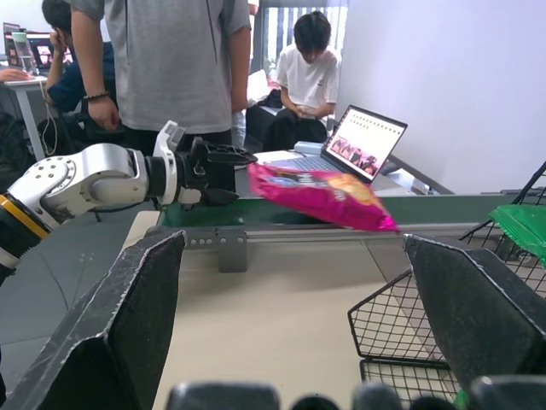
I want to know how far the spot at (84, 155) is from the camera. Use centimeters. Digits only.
35
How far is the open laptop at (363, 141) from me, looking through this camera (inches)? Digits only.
42
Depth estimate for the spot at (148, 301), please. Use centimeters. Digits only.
7
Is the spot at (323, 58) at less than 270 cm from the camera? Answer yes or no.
yes
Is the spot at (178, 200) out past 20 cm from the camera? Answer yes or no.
yes
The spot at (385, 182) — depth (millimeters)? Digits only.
1081
